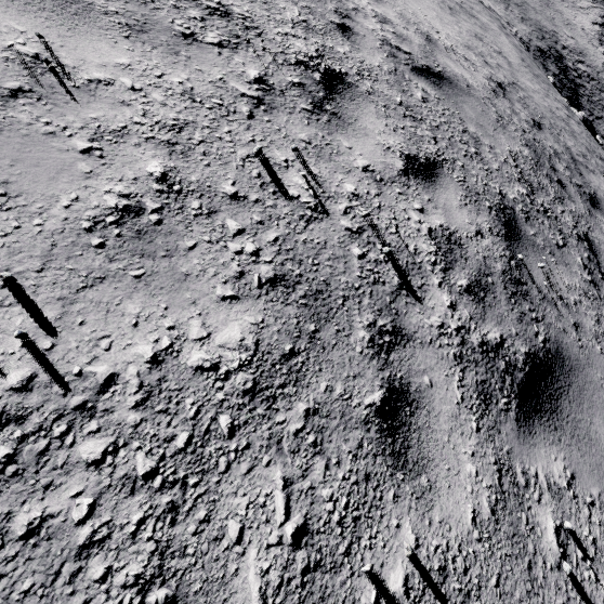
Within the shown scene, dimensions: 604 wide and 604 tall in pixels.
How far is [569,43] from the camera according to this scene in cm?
4004

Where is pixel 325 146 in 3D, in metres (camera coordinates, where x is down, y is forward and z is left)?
(-1.06, 2.44, -0.16)

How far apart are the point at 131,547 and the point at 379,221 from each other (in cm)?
209

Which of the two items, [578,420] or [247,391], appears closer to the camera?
[247,391]

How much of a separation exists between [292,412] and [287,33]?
10.7ft

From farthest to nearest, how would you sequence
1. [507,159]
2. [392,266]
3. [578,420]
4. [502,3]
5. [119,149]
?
[502,3] → [507,159] → [578,420] → [392,266] → [119,149]

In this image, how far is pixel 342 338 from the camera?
166 cm

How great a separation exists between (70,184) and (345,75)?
2777mm

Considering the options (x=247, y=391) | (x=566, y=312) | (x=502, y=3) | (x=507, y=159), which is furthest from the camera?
(x=502, y=3)

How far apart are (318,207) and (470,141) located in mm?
3040

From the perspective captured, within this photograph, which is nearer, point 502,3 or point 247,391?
point 247,391

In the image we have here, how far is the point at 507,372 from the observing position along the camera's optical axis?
2.20 m

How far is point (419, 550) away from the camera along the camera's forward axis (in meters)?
1.31

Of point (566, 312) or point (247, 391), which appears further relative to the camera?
point (566, 312)

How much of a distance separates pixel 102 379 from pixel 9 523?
0.40 m

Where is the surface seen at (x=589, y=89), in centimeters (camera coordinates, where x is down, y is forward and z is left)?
(-2156, 3647, -2928)

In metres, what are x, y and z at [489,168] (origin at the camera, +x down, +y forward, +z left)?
(-1.50, 4.01, -2.13)

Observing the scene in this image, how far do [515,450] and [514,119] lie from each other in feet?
20.4

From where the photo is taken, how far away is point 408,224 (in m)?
2.49

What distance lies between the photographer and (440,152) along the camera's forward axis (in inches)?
136

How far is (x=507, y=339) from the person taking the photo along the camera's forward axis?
2.39 metres

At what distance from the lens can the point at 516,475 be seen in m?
1.78

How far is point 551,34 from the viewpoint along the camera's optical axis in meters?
37.6
